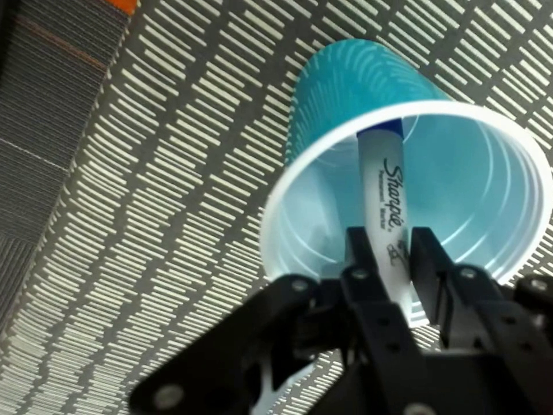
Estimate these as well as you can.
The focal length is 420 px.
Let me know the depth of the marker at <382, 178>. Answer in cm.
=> The z-distance from the camera to the marker at <382, 178> is 17.0 centimeters.
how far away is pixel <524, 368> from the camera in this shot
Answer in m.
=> Pixel <524, 368> has a depth from the camera of 0.077 meters.
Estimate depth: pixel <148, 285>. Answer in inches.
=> In this image, the depth of pixel <148, 285> is roughly 12.3 inches.
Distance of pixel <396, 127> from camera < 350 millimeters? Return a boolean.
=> True
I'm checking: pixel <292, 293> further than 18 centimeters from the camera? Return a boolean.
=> False
